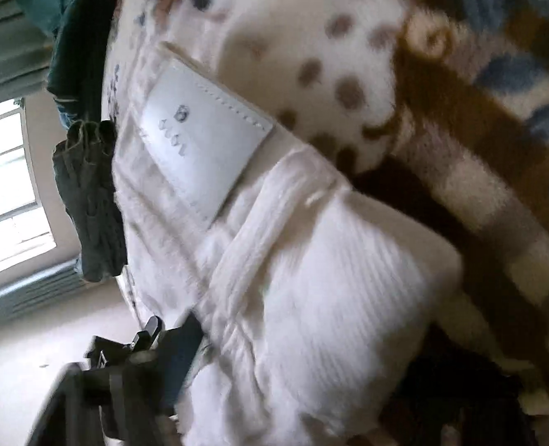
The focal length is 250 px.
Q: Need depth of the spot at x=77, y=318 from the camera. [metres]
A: 1.773 metres.
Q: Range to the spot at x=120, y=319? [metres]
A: Roughly 1.975 metres from the viewpoint.
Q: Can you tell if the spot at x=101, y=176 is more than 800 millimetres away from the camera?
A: no
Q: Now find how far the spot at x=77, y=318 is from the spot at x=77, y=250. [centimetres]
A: Estimated: 67.7 centimetres.
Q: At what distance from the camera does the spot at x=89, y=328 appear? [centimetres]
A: It's about 175.9 centimetres away.
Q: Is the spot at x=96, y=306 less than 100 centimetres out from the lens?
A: no
